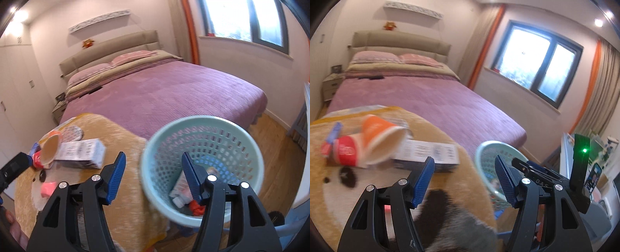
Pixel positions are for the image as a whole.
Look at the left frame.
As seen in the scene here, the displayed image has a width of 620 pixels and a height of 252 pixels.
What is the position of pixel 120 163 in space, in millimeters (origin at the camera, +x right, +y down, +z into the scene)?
(-32, 35, 105)

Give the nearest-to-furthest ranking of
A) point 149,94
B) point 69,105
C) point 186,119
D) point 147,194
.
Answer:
point 147,194 < point 186,119 < point 149,94 < point 69,105

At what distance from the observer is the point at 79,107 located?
100.7cm

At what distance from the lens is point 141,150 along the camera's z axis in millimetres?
270

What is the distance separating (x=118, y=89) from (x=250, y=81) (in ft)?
5.643

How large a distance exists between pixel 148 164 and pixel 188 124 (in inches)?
6.18

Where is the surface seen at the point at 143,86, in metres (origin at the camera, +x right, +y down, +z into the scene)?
(-0.098, -0.352, 1.014)

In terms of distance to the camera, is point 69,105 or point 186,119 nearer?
point 186,119

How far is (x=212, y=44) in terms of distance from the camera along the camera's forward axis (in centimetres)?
148.0

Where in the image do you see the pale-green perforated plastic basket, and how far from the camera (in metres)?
(201,124), 0.313 metres

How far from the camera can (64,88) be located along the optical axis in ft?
5.760

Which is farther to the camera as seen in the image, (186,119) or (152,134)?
(152,134)

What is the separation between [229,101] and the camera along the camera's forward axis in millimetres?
622

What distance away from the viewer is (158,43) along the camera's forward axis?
1964 mm

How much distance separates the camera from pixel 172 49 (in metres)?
2.235

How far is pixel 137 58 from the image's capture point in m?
1.503

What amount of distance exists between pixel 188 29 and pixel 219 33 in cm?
57.3

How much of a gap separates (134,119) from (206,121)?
16.93 inches
